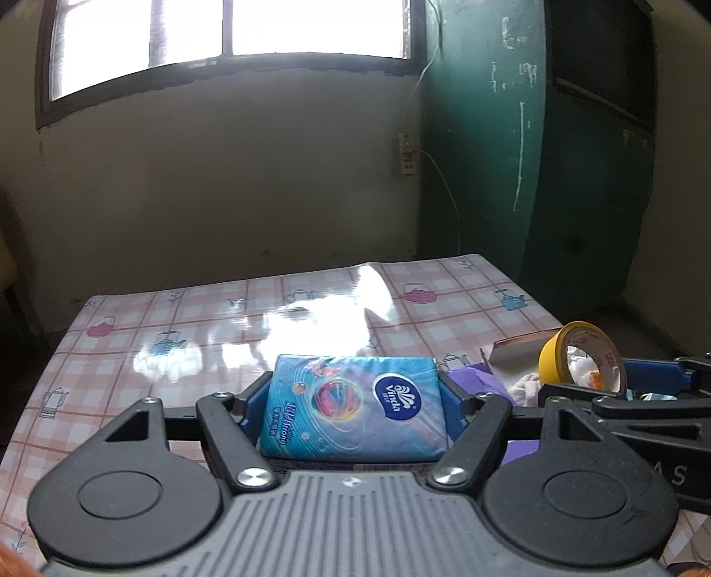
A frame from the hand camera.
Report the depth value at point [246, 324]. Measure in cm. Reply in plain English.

Point [246, 324] is at a depth of 49.8 centimeters.

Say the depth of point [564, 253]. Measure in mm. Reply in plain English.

The z-distance from the camera to point [564, 253] is 853 millimeters.

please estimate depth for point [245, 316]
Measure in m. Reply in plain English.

Point [245, 316] lies at roughly 0.516 meters from the camera.

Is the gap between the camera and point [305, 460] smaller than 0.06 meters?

No

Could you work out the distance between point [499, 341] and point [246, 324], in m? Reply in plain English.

The distance of point [499, 341] from point [246, 324] is about 0.369 meters.

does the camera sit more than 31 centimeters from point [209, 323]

Yes

